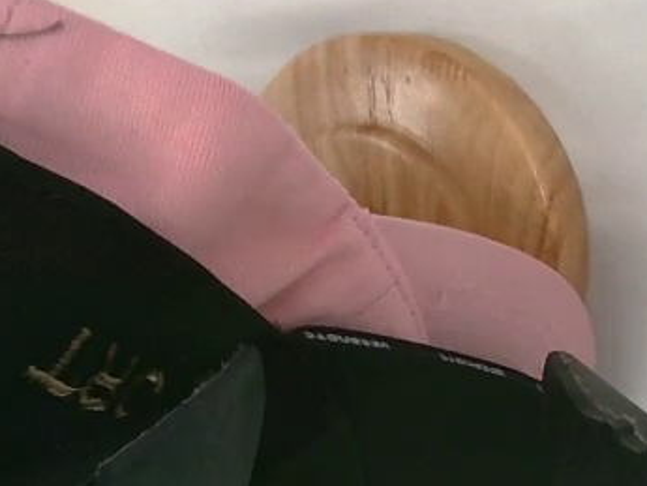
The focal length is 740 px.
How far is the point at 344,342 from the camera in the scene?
0.168 m

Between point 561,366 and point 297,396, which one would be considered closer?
point 561,366

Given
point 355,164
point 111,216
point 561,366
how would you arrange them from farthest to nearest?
point 355,164, point 111,216, point 561,366

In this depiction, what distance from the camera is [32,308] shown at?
153 mm

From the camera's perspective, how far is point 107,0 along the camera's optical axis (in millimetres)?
382

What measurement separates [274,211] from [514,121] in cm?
10.1

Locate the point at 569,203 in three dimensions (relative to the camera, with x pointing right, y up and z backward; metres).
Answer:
(0.079, 0.013, -0.230)

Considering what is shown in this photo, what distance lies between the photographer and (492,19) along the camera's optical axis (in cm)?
24.5

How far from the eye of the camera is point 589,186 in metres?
0.233

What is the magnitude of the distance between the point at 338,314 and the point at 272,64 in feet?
0.567

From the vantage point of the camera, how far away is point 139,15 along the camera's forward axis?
0.368m

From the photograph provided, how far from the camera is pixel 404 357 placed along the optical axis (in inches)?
6.70

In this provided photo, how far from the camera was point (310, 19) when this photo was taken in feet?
0.979

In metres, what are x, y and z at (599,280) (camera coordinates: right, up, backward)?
(0.092, -0.012, -0.237)

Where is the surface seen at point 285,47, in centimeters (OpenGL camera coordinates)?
(-1.4, 7.9, -31.0)

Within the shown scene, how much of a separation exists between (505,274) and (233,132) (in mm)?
80

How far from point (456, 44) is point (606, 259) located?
0.091m

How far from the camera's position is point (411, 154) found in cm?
24.9

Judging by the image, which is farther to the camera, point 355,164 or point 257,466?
point 355,164

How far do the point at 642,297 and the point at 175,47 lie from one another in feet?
0.782

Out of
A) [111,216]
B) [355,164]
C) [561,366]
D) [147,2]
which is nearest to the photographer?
[561,366]

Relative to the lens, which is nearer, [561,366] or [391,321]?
[561,366]

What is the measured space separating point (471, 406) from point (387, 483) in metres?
0.030
